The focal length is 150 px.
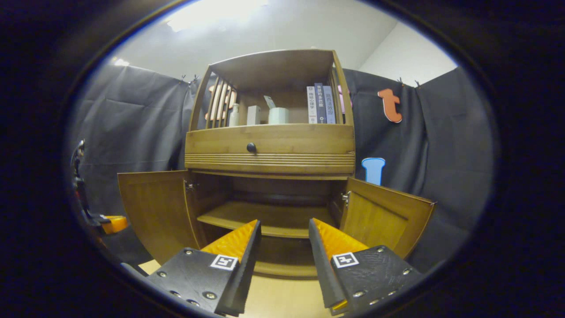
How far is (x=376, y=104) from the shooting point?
67.5 cm

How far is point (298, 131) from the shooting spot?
36.2 centimetres

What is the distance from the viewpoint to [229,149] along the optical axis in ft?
1.302

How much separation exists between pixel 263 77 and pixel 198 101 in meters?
0.363

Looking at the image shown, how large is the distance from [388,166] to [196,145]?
0.964 m

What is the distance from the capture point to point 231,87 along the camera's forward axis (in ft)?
2.228

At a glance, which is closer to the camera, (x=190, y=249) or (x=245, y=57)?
(x=190, y=249)

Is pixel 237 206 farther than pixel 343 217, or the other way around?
pixel 237 206

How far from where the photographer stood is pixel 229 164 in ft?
1.310

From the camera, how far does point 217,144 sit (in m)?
0.403

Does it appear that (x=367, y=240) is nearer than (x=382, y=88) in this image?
Yes

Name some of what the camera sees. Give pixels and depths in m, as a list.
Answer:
- wooden shoe cabinet [269, 145]: 0.377 m
- cup [278, 115]: 0.513 m
- dark knob [251, 147]: 0.372 m
- bottle [234, 115]: 0.618 m
- inner shelf [269, 218]: 0.549 m

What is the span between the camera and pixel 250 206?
0.705 m

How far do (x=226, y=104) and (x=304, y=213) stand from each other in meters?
0.812

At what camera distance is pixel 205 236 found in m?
0.491

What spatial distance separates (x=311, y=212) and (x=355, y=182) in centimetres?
39.9

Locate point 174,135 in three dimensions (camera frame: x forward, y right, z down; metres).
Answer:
(0.747, -0.752, -0.211)

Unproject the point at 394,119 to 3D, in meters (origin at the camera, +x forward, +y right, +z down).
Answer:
(0.649, 0.694, -0.305)
